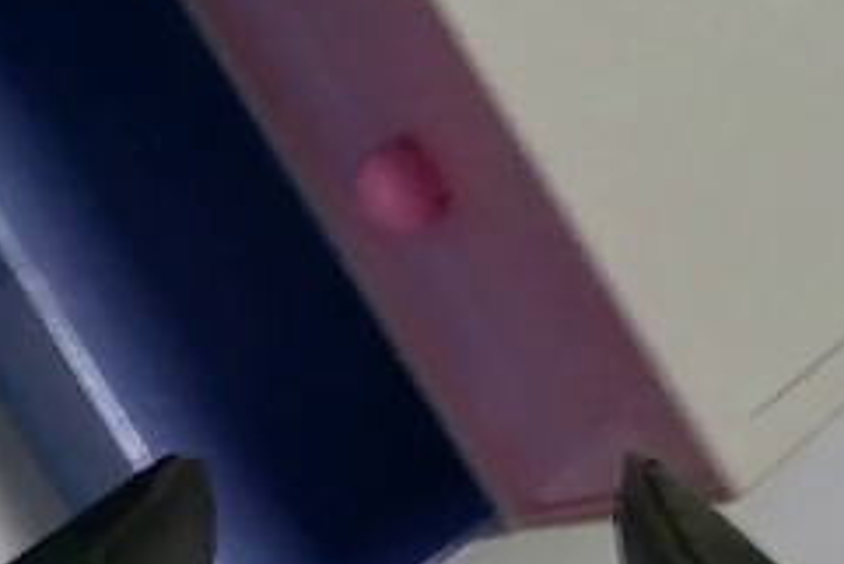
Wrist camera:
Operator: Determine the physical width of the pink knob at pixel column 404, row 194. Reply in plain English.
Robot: roughly 1.7 cm
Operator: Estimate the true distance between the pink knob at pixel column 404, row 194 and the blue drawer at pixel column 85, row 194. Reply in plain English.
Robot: Close to 13.0 cm.
